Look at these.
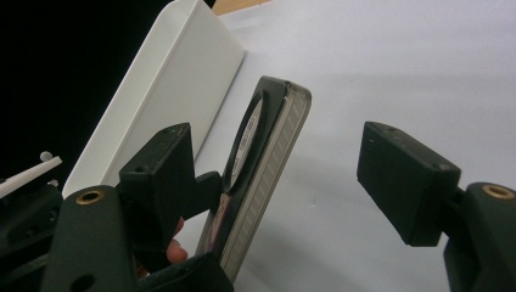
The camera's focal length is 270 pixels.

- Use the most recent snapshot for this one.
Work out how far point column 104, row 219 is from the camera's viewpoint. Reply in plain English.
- The camera is 2.4 inches from point column 104, row 219.
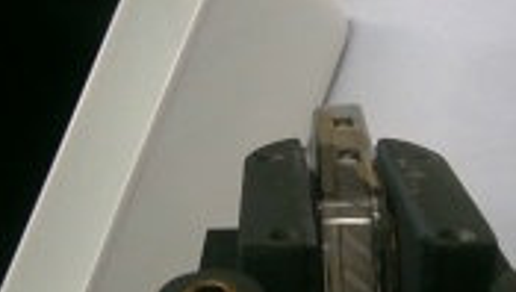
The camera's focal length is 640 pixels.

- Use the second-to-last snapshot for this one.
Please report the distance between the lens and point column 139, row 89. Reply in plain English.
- The camera is 13.9 inches from point column 139, row 89.
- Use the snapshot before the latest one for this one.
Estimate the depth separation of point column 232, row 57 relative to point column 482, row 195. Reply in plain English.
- Estimated 11.0 inches.
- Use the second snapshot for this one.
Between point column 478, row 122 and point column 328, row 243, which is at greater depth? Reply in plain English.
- Point column 478, row 122.
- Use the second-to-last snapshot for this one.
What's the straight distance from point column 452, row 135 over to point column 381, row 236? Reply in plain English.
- My estimate is 3.2 inches.
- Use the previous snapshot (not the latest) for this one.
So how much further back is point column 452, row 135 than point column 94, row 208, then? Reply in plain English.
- Close to 4.1 inches.
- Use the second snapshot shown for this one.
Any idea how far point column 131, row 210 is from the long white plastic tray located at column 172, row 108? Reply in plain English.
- About 2.0 inches, straight-line.
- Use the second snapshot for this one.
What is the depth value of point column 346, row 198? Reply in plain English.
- Looks like 3.6 inches.
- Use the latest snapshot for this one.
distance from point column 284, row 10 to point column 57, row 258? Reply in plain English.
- approx 7.3 inches
